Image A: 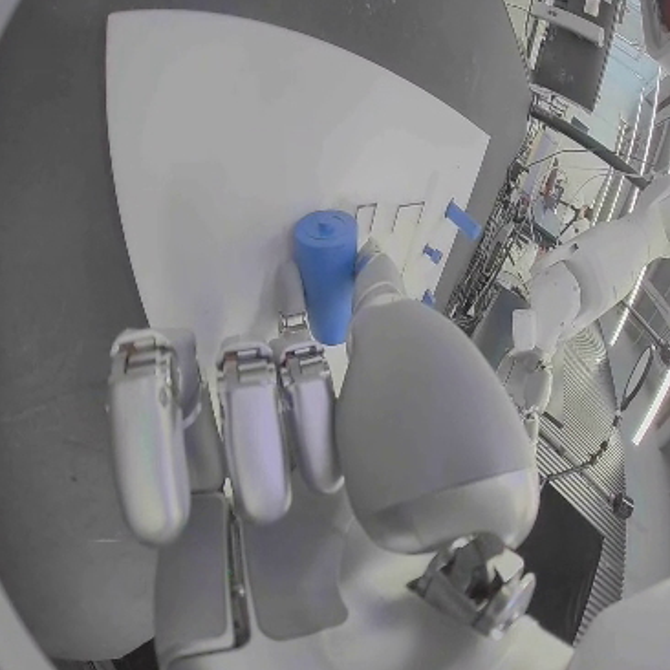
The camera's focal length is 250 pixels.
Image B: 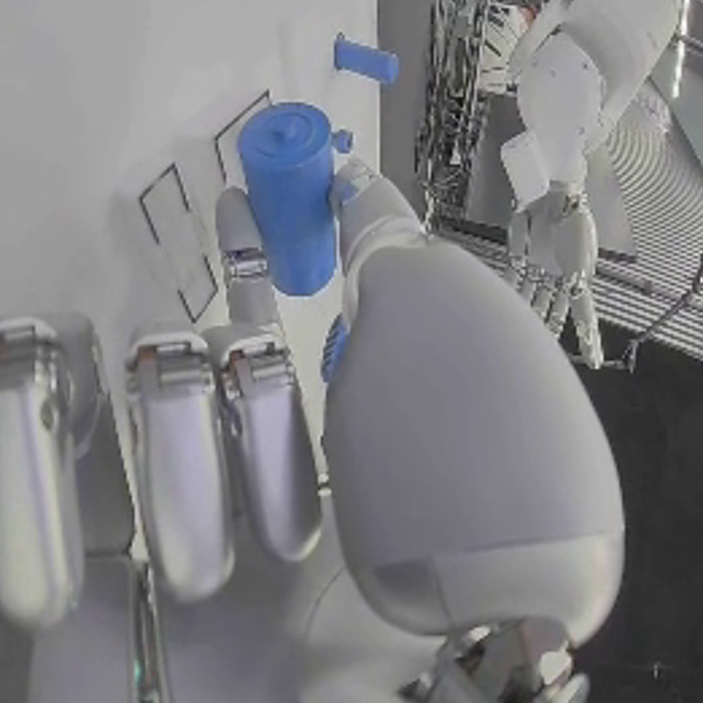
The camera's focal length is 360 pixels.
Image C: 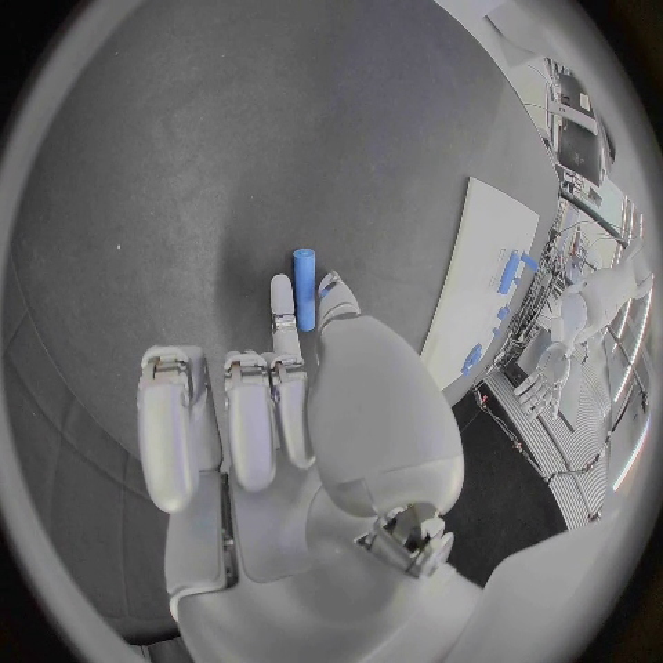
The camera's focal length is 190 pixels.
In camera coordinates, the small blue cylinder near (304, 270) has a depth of 5.0 in.
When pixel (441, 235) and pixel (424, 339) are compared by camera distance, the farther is pixel (424, 339).
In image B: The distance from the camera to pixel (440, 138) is 25.5 in.
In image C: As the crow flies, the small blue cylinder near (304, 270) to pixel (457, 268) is 7.9 in.
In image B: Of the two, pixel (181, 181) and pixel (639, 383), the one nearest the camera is pixel (181, 181).
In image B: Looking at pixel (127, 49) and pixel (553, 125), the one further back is pixel (553, 125).
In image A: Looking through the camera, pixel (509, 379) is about 12.7 in away.
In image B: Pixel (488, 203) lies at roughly 28.6 in from the camera.
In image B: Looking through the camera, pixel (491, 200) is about 28.7 in away.
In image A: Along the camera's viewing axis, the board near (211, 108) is 2.6 in out.
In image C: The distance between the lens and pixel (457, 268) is 7.8 in.
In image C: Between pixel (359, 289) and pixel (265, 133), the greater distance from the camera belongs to pixel (359, 289).
